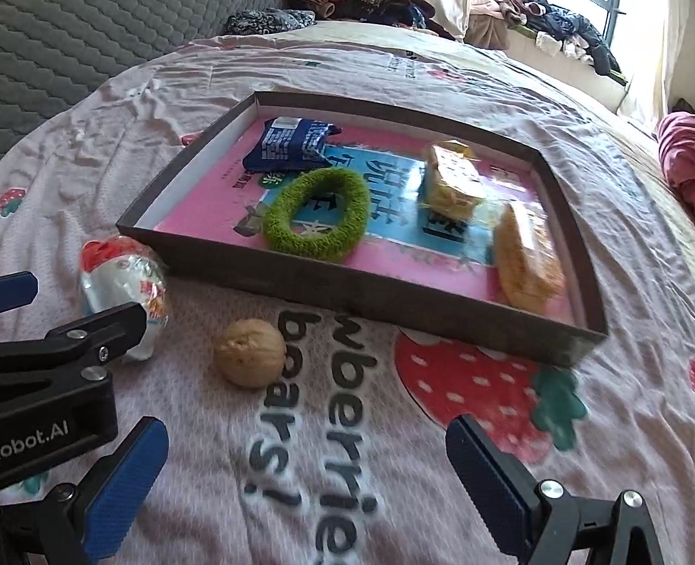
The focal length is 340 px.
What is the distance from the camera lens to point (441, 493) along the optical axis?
118mm

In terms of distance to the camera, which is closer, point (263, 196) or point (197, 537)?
point (197, 537)

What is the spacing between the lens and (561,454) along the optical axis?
13.2cm

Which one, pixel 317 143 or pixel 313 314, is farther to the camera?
pixel 317 143

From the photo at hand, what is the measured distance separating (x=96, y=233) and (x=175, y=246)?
101mm

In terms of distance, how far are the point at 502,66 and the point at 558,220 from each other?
3.239 feet

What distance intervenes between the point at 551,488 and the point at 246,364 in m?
0.127

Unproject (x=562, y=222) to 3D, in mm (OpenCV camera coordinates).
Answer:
(178, -54, 236)

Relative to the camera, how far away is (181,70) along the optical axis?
0.462 m

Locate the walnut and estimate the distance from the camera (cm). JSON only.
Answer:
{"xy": [250, 352], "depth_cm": 14.1}

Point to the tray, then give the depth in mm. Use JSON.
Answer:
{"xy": [367, 295], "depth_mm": 169}

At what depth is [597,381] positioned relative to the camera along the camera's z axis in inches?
6.44

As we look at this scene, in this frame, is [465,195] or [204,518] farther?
[465,195]

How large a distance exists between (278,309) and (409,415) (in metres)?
0.089

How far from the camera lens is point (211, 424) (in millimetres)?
131

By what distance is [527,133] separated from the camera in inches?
14.39

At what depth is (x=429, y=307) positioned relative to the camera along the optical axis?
16.5 cm

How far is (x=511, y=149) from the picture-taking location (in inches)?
11.81

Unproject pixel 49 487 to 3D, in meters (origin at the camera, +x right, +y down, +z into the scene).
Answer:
(-0.137, 0.092, 0.087)

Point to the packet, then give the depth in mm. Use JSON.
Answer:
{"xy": [123, 289], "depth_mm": 128}
